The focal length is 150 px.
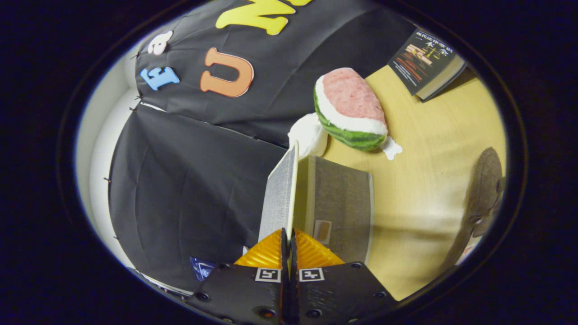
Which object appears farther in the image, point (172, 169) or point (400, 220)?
point (172, 169)

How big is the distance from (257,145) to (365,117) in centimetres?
89.6

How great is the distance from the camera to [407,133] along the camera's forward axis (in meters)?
0.231

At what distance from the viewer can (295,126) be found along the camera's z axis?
497 millimetres

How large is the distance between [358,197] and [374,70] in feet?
1.878

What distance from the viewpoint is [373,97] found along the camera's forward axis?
249 millimetres

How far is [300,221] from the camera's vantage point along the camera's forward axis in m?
0.175

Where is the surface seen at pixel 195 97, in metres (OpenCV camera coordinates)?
(-0.642, -0.514, 0.692)

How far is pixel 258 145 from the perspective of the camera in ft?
3.399

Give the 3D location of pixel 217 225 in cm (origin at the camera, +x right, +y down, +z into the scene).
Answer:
(-58.1, 53.0, 92.4)

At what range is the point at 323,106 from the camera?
11.79 inches

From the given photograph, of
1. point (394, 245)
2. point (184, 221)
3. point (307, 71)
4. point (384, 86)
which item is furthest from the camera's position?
point (184, 221)

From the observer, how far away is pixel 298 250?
0.094 metres

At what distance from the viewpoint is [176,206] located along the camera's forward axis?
0.787 meters

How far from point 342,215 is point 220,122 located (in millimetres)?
1023

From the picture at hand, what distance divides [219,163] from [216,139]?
200 millimetres

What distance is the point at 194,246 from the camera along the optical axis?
2.563ft

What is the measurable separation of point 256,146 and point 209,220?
2.472 ft

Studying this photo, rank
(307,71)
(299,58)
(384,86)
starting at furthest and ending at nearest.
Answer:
(307,71), (299,58), (384,86)

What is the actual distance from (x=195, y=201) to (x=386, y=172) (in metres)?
1.143

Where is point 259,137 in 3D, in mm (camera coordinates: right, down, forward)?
(-247, -233, 1048)

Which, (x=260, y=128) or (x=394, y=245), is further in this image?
(x=260, y=128)

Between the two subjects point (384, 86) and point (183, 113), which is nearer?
point (384, 86)
